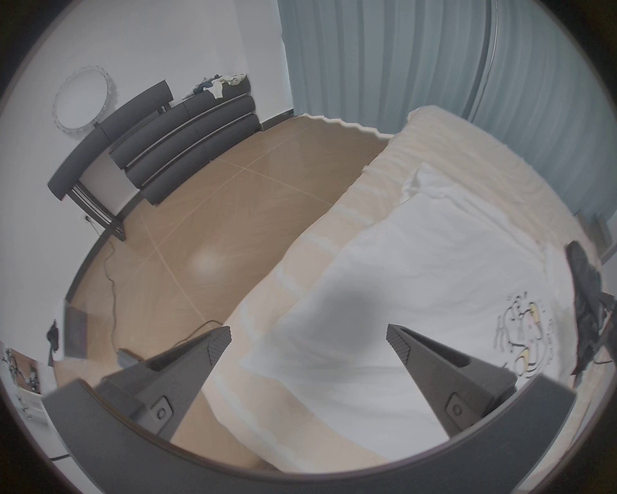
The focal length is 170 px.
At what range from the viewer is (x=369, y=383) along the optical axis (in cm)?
13.9

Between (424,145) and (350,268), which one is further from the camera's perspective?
(424,145)

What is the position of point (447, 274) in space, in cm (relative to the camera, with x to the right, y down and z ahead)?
(20.3, 4.0, 19.6)

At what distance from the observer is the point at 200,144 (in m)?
1.043

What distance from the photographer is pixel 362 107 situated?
116.6cm

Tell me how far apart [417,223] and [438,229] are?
0.041 m

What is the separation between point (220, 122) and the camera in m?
1.055

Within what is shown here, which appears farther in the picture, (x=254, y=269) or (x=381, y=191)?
(x=254, y=269)

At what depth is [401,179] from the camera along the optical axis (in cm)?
31.2

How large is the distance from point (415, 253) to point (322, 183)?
0.821m

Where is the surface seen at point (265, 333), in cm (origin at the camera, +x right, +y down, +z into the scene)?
(-5.0, 10.3, 18.0)

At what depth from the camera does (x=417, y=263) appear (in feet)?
0.682

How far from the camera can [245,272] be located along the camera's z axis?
0.692 meters

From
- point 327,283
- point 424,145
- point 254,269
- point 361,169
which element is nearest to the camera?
point 327,283

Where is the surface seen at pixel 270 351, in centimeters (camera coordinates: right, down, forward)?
(-4.2, 11.9, 16.6)

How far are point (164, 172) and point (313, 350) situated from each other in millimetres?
1445

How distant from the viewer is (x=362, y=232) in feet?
0.791

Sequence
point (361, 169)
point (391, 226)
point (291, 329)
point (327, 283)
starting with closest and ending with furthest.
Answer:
point (291, 329) < point (327, 283) < point (391, 226) < point (361, 169)

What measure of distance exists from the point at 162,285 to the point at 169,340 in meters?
0.293

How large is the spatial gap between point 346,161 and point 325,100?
2.841 ft

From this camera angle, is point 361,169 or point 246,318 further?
point 361,169

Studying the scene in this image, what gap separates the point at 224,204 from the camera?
92.0 centimetres

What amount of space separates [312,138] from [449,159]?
46.09 inches
